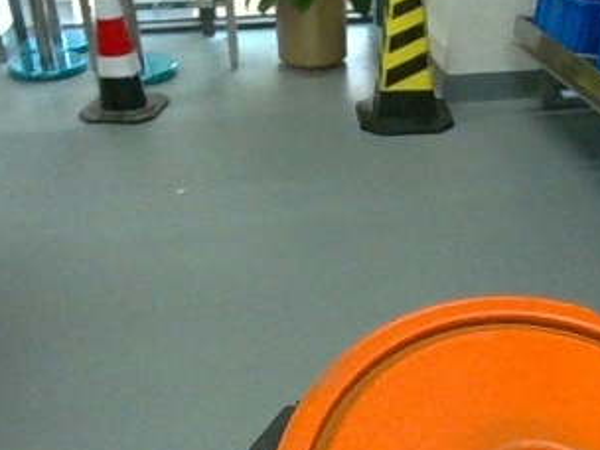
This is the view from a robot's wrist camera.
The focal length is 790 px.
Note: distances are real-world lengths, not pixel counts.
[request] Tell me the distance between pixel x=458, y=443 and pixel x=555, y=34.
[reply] I'd say 105.2 inches.
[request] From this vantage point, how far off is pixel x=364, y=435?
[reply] Depth: 2.7 inches.
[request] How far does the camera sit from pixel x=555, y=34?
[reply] 99.5 inches or so.
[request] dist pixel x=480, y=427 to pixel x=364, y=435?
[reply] About 0.4 inches apart.
